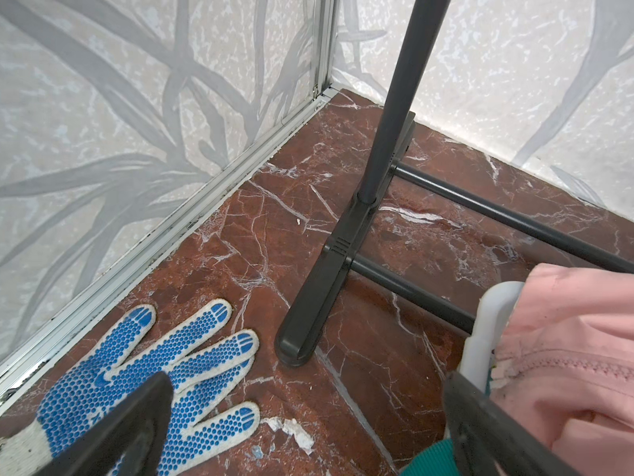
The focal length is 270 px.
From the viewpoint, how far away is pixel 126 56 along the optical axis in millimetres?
250

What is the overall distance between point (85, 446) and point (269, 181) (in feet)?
1.102

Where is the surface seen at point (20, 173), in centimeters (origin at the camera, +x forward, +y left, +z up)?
(22.3, 25.8, 5.3)

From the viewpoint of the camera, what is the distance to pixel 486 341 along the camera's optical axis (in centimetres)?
18.9

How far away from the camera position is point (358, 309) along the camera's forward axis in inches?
11.72

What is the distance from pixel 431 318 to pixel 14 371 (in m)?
0.442

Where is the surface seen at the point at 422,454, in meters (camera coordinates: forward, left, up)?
(0.148, -0.058, -0.111)

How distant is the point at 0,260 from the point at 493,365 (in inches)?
16.58

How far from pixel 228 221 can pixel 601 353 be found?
332 mm

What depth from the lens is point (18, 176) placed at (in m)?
0.222

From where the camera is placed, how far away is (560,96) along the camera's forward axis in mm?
384

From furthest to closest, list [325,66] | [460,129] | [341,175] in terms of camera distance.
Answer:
[325,66]
[460,129]
[341,175]

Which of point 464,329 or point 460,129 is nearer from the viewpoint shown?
point 464,329

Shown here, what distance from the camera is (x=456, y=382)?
0.088 meters

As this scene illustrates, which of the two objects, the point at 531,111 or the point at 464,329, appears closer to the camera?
the point at 464,329

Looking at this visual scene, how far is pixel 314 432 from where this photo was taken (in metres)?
0.238

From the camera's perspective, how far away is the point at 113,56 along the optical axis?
0.790ft
